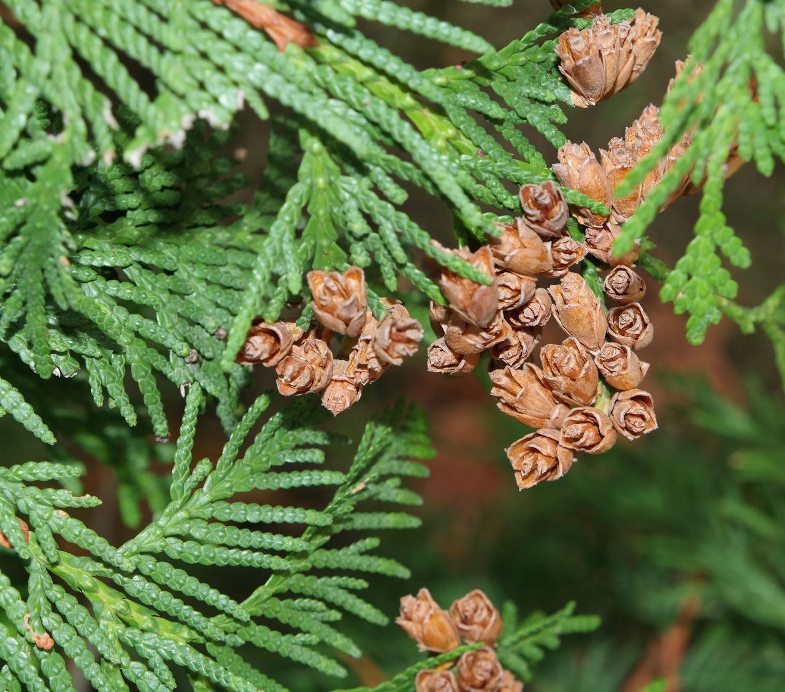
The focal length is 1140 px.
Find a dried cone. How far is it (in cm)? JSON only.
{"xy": [584, 180], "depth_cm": 14.3}
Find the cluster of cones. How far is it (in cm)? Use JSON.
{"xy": [313, 342], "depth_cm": 14.5}
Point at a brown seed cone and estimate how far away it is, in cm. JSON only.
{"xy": [597, 59], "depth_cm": 14.5}
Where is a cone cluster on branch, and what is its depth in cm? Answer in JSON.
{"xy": [564, 364], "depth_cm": 14.4}
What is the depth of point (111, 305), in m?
0.15
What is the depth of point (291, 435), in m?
0.16
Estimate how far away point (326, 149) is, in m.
0.14
